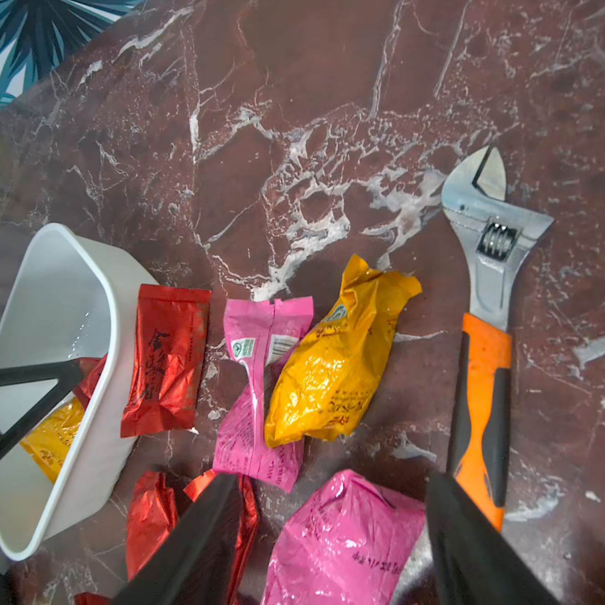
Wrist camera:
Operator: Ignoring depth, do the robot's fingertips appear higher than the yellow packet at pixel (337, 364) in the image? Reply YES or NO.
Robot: NO
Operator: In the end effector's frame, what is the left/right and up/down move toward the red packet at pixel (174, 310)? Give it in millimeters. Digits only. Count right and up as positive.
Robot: (-123, -42)
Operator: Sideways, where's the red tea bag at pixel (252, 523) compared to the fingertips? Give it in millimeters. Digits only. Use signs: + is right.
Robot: -56
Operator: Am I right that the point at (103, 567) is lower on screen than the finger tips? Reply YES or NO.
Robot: YES
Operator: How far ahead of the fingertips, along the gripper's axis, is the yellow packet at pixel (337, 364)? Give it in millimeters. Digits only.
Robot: 73
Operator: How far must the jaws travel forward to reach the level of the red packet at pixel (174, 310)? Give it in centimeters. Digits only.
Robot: 17.0
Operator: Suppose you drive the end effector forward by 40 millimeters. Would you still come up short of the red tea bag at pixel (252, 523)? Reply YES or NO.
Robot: YES
